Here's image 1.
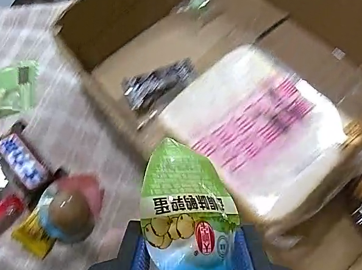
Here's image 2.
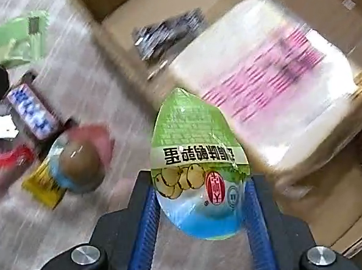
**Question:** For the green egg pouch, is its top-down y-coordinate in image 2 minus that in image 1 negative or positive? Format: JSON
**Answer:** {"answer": "negative"}

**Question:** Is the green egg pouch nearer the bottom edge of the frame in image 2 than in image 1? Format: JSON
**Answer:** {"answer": "no"}

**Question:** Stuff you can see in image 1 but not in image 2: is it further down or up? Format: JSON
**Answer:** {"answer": "up"}

